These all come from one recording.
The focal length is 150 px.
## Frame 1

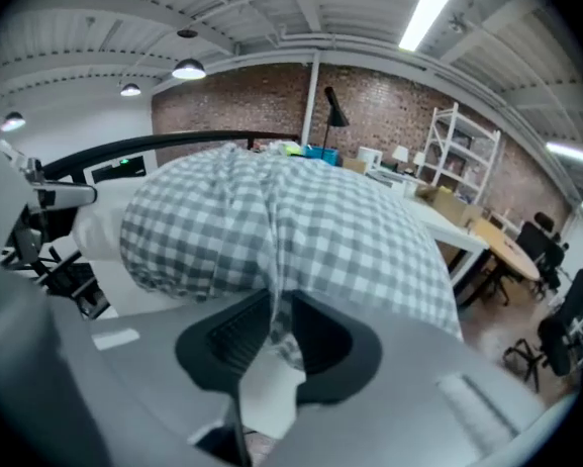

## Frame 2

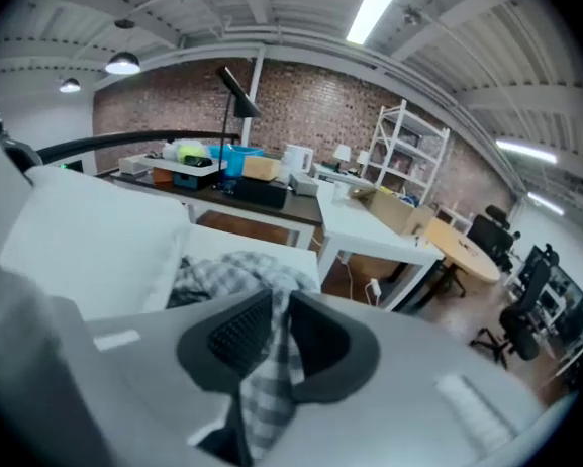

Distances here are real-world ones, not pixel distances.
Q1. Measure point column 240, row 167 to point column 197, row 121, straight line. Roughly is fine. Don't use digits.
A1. Two hundred sixty-four centimetres.

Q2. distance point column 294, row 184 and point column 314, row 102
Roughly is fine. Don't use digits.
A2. Two hundred twenty-one centimetres.

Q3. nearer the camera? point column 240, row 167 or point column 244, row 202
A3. Point column 244, row 202.

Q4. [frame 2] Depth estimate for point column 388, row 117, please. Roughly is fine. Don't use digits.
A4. One hundred eighty-six centimetres.

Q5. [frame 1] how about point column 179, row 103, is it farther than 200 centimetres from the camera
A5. Yes.

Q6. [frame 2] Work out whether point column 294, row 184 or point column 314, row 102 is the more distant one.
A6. Point column 314, row 102.

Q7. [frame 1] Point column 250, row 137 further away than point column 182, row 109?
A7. No.

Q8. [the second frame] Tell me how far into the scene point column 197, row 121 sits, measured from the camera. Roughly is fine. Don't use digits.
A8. Two hundred eleven centimetres.

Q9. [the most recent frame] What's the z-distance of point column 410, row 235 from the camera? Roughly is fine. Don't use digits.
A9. Sixty-four centimetres.

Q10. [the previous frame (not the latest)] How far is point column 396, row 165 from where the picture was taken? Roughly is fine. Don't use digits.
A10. One hundred seventy-six centimetres.

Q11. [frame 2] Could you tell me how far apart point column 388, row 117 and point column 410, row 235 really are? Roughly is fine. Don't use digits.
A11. Two hundred forty-six centimetres.

